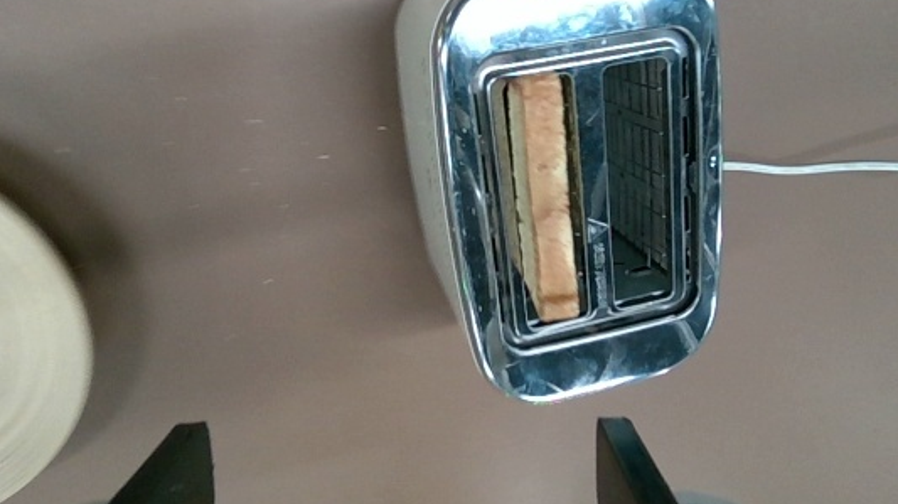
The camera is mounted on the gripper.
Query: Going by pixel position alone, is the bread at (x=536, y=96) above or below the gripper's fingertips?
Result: above
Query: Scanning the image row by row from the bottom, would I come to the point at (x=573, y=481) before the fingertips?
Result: yes
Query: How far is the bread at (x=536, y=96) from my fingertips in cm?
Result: 19.7 cm
